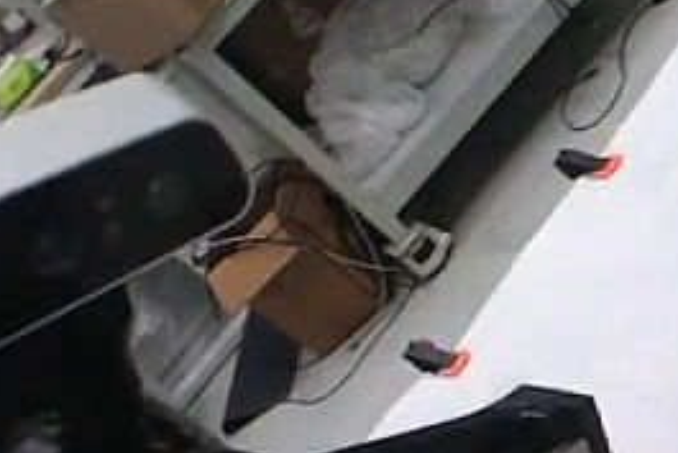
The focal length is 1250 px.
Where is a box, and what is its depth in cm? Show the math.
Pixel: (313, 295)
Endpoints: (251, 231), (361, 322)
Span in pixels = √((361 − 251)² + (322 − 231)²) = 143 px
Actual span ≈ 31.0 cm
Distance = focal length × actual span / span in pixels = 1250 × 31.0 / 143 = 271.0 cm
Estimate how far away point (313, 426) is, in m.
2.546
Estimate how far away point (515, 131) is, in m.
2.597
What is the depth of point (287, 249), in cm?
254.5
